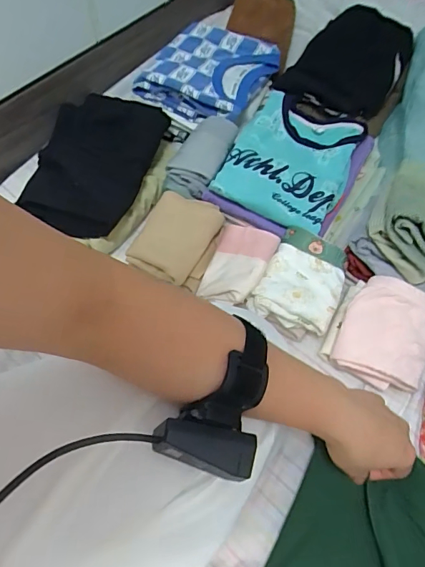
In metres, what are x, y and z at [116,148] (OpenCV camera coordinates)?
(-0.125, -0.175, 0.570)

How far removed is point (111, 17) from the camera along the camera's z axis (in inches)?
23.37

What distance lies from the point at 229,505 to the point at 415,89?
0.548 m

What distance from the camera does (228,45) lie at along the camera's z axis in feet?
2.265

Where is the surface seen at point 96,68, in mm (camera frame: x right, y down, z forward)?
(-172, -321, 655)

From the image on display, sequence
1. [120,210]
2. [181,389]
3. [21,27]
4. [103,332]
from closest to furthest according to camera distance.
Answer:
1. [103,332]
2. [181,389]
3. [21,27]
4. [120,210]

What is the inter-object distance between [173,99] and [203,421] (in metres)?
0.495

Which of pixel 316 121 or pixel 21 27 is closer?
pixel 21 27

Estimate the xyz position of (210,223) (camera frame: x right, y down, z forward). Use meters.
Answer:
(-0.002, -0.072, 0.524)

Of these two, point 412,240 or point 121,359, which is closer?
point 121,359

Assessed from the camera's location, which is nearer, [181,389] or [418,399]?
[181,389]

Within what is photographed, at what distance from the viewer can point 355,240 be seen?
0.494m

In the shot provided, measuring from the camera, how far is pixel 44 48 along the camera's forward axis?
1.666ft

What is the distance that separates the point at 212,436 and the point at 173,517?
0.081 m

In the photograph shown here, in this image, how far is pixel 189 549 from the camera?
1.099 ft

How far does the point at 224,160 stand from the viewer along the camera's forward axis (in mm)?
571

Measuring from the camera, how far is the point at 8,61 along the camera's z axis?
46.2 centimetres

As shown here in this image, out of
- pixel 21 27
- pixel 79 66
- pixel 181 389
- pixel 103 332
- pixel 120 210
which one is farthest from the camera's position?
pixel 79 66

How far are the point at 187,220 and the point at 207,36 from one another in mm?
360

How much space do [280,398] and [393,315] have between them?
7.60 inches

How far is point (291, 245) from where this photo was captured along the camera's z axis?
1.681 feet

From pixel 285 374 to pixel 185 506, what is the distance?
0.125 metres

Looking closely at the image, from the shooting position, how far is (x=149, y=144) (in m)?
0.571
